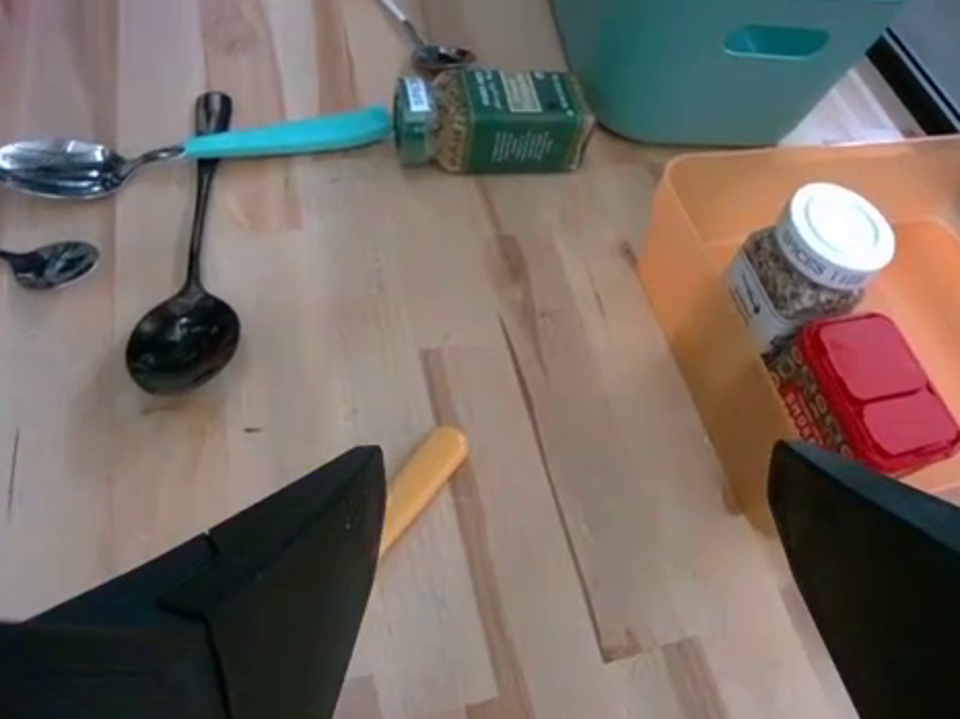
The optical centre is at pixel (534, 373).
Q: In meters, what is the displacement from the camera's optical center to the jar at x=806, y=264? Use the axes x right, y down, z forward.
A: (0.106, -0.039, 0.258)
